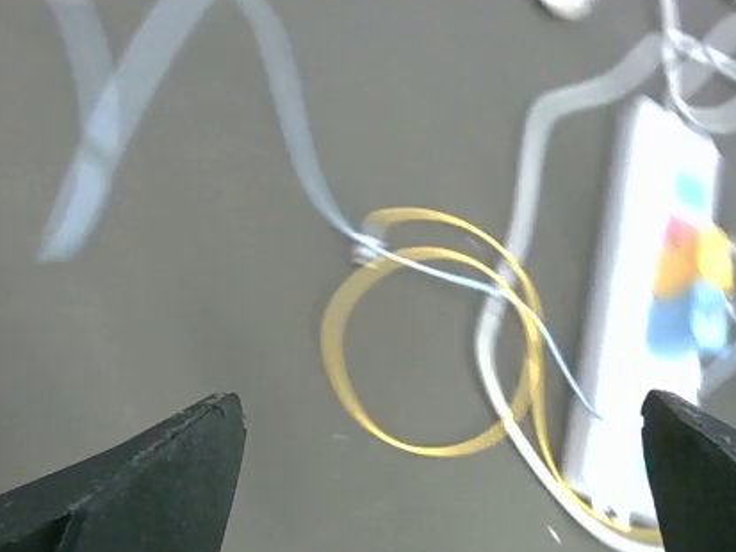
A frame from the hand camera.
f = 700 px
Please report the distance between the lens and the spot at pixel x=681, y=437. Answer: 0.12 m
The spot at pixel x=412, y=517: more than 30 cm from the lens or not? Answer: yes
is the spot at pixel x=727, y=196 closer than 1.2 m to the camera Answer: yes
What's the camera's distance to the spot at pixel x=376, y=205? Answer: 0.42 m
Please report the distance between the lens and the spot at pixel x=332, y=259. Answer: 0.40 m
